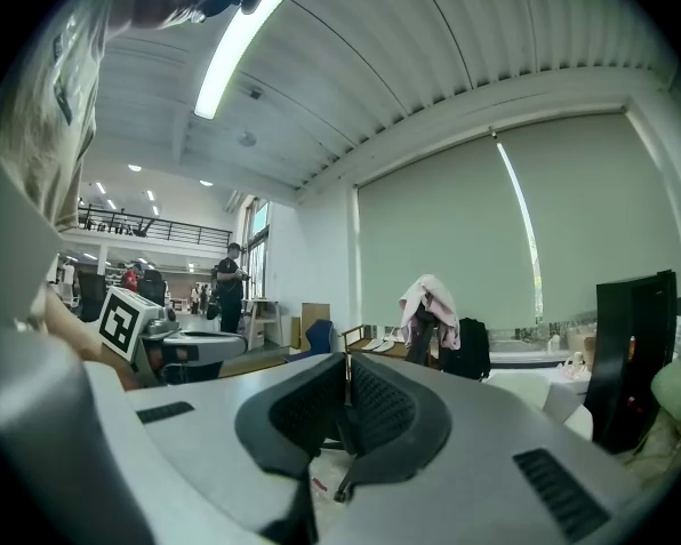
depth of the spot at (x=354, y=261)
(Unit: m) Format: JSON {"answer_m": 2.105}
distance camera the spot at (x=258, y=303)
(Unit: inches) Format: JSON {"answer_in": 121.0}
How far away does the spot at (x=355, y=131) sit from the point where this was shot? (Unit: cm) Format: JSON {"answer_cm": 168.9}
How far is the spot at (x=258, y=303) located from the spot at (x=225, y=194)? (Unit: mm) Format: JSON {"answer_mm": 6630}
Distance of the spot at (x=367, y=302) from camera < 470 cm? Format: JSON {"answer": true}
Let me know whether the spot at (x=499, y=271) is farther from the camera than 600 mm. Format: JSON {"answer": true}
